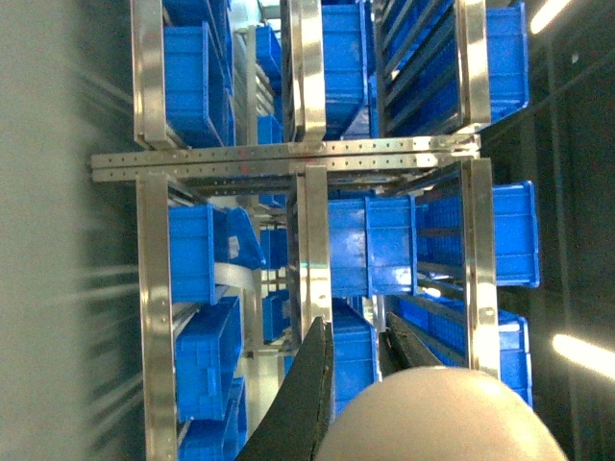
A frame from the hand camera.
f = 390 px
I want to know how far the spot at (332, 285) is from the camera. I need it in meters. Answer: about 1.32 metres
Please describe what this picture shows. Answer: The picture, which appears turned on its side, shows many blue plastic bins on metal shelving, with a rounded cream-coloured object and dark parts in the foreground at the bottom edge.
Compute the depth of the rounded cream handle at pixel (443, 423) in camera coordinates. I need it in meters. Answer: about 0.07 metres
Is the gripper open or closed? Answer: It cannot be clearly determined.
